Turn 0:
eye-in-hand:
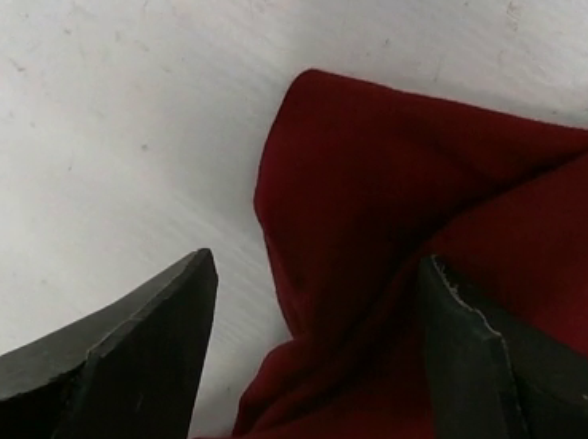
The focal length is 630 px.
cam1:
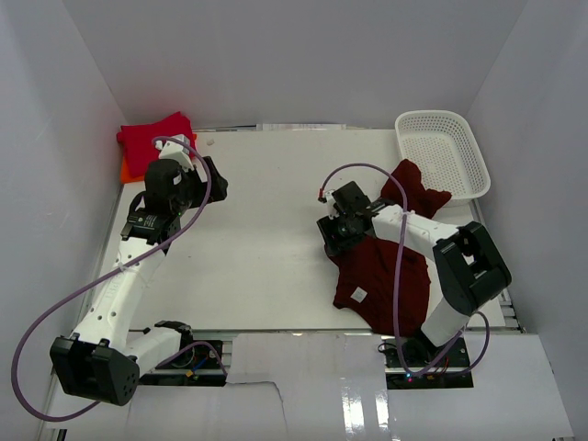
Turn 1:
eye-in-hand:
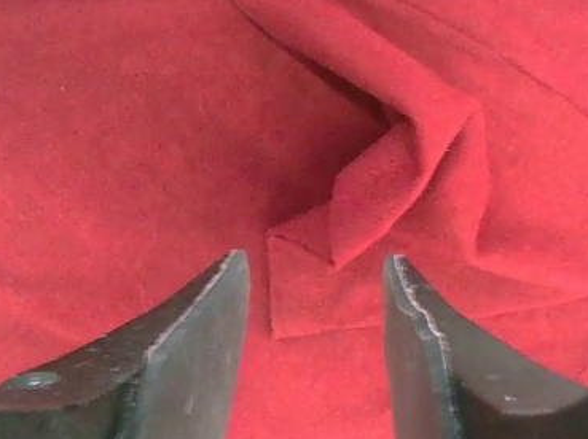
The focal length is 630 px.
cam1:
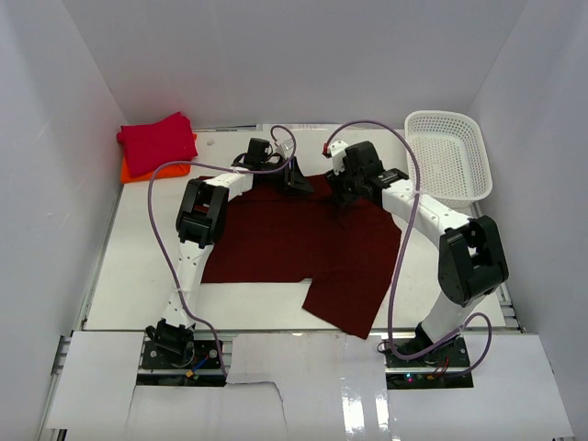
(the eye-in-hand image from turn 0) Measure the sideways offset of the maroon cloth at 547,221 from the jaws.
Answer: Right: 5.0 centimetres.
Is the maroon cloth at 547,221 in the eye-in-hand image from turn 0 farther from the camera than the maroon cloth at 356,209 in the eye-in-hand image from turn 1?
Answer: No.
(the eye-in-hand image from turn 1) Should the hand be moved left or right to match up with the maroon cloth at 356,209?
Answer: Right.
